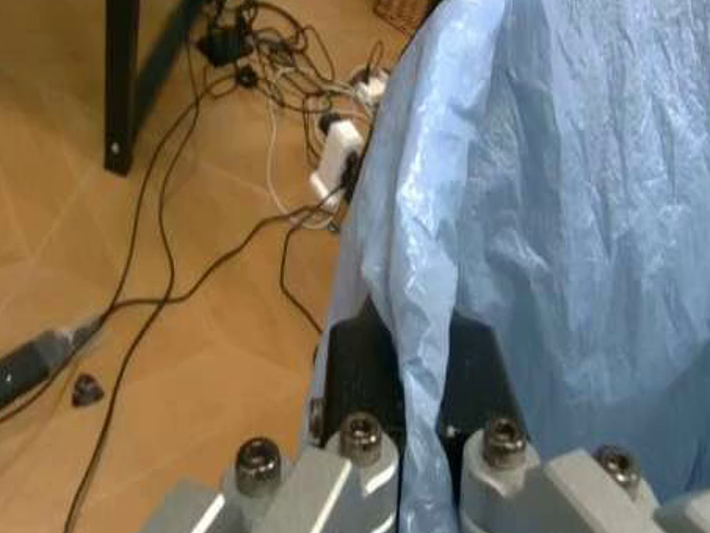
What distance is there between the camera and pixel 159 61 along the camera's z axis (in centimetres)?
136.9

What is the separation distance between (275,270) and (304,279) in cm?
7.4

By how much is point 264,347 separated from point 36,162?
593mm

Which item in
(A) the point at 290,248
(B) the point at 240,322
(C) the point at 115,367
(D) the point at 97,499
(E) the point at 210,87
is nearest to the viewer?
(D) the point at 97,499

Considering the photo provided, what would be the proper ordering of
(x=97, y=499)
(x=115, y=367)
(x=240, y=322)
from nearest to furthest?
1. (x=97, y=499)
2. (x=115, y=367)
3. (x=240, y=322)

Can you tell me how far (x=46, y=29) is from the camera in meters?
1.385

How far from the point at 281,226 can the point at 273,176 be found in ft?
0.472

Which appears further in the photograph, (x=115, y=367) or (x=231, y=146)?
(x=231, y=146)

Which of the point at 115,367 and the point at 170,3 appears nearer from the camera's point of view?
the point at 115,367

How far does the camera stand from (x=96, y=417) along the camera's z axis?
89.6 centimetres

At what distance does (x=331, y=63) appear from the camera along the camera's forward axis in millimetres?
1808

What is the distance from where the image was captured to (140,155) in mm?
1262

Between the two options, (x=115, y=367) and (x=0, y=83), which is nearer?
(x=115, y=367)

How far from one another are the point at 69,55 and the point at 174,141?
33.0 cm

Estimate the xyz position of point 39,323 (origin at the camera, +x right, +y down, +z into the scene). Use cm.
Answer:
(-58.6, 8.1, 95.2)

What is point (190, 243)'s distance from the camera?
117.7cm

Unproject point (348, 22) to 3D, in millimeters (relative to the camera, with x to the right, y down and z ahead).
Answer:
(-19, -701, 2013)

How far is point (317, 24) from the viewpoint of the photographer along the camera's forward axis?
1922mm

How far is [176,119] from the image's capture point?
137.5cm

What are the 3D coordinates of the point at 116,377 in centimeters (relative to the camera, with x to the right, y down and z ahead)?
(-44.4, 15.7, 95.0)

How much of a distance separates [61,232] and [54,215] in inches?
1.59

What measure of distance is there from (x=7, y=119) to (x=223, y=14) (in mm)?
740

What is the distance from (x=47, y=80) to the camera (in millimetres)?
1286
